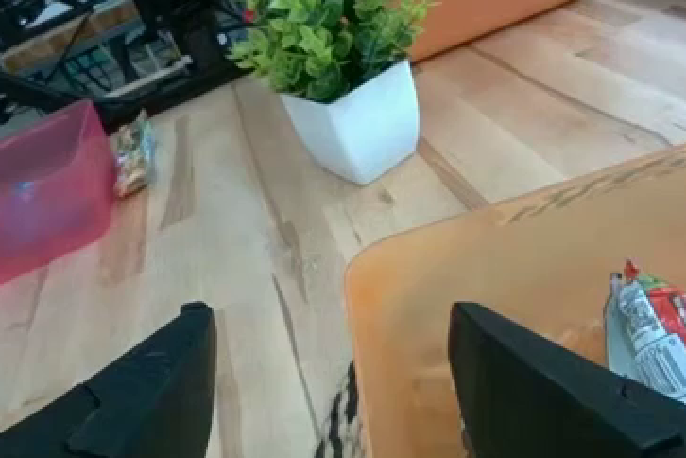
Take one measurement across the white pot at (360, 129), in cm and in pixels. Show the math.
True size ≈ 8.0 cm
Edges: (304, 145), (419, 112)
Size in the image = √((419 - 304)² + (145 - 112)²) = 120 px
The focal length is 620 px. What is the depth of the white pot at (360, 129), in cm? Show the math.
Distance = focal length · true size / size in the image = 620 · 8.0 / 120 = 41.3 cm
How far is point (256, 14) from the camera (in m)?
0.390
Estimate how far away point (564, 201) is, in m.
0.225
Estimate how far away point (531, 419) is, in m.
0.078
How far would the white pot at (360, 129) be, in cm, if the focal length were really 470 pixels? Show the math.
Distance = focal length · true size / size in the image = 470 · 8.0 / 120 = 31.3 cm
